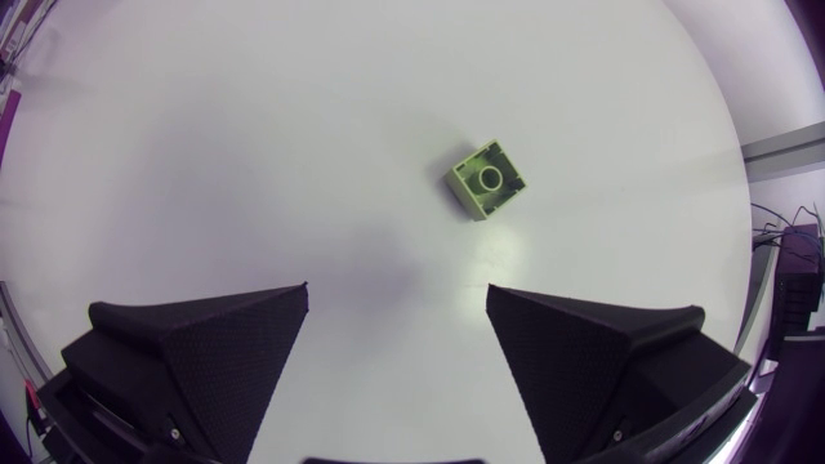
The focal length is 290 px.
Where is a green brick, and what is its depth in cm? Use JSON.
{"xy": [485, 181], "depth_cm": 15.9}
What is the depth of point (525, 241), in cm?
17.0
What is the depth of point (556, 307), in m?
0.06
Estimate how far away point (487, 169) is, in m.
0.15
